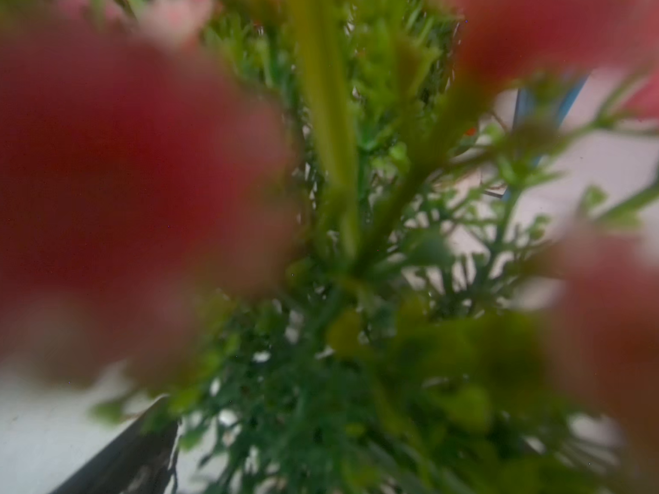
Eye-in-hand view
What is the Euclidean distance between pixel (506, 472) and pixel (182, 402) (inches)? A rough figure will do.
about 3 inches
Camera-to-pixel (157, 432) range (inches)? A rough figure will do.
about 3 inches
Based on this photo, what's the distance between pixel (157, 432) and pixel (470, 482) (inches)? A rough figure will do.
about 3 inches
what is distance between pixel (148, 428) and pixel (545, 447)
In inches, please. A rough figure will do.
about 4 inches
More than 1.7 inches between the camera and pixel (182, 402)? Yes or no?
yes
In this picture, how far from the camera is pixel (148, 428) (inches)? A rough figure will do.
about 3 inches
